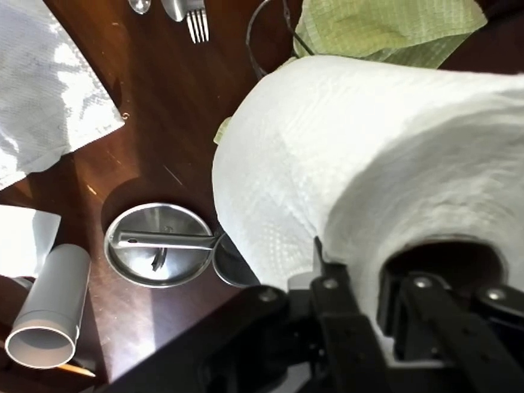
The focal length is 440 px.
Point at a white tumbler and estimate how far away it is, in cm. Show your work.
Pixel: (39, 344)
Edges: (30, 367), (84, 249)
Size in pixels = sqrt((84 - 30)^2 + (367 - 249)^2) = 130 px
True size ≈ 20.3 cm
Distance = focal length * true size / size in pixels = 440 * 20.3 / 130 = 68.7 cm
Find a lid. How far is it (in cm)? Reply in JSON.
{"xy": [151, 217], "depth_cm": 74.6}
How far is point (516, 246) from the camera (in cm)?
14.5
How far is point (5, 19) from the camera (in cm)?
54.9
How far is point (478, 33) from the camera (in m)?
0.672
